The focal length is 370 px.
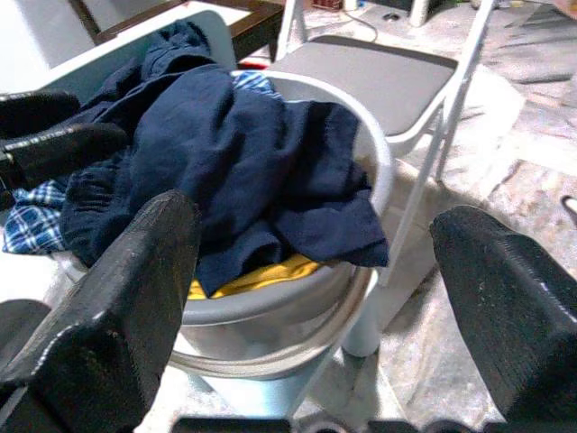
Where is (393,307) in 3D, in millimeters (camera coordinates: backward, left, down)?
(-855, -248, 217)

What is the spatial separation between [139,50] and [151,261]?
439mm

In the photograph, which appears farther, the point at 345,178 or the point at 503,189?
the point at 503,189

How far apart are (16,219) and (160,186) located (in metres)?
0.139

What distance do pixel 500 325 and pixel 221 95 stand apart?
247 mm

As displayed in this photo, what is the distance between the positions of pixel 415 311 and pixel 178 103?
73.6cm

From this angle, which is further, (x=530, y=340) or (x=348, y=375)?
(x=348, y=375)

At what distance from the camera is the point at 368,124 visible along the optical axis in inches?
14.29

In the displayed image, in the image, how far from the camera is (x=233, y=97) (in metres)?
0.261

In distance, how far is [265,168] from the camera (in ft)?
0.765

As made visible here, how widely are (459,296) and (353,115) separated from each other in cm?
18.1

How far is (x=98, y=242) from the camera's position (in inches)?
11.27

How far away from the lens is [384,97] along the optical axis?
68.8 cm

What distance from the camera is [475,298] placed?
8.1cm

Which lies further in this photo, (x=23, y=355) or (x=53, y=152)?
(x=53, y=152)

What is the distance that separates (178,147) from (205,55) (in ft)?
0.585

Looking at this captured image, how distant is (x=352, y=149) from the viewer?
0.252 metres

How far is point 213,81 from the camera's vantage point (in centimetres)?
31.3

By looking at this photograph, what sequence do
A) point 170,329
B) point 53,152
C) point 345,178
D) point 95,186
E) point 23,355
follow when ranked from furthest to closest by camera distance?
point 95,186
point 345,178
point 53,152
point 170,329
point 23,355

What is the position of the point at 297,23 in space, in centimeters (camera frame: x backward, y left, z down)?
(-87.4, -2.3, -45.9)

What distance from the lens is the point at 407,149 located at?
627 millimetres

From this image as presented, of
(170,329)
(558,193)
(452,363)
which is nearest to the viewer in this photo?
(170,329)

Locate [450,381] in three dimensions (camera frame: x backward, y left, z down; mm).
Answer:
(-743, -332, 340)
